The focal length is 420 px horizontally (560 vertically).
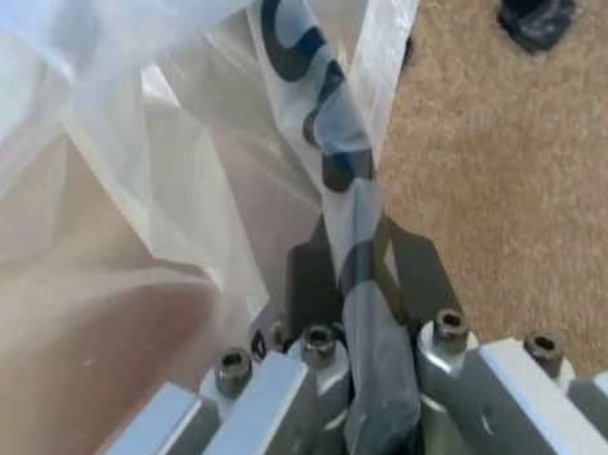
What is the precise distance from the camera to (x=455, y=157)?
0.351 meters

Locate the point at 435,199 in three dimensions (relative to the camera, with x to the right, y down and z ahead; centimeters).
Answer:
(10.9, -1.7, 34.8)

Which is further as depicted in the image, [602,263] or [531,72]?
[531,72]

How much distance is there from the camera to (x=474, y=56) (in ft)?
1.201

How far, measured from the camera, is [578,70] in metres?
0.331

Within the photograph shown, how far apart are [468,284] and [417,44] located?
17.4 cm

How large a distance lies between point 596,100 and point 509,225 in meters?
0.099

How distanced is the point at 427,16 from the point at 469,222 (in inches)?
6.16

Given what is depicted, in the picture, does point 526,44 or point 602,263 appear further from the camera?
point 526,44

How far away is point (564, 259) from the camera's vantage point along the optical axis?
301 millimetres

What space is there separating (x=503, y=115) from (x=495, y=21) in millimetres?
69

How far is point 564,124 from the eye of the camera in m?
0.326

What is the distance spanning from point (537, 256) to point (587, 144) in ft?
0.252

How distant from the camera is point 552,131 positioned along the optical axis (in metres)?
0.327

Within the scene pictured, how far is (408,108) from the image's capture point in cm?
37.7

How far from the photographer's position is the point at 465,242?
0.330 m

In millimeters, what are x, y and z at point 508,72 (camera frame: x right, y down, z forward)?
(172, -98, 352)

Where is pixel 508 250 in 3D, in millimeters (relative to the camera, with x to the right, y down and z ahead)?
(155, 13, 317)

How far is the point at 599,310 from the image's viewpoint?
28.5 cm

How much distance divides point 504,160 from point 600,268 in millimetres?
89
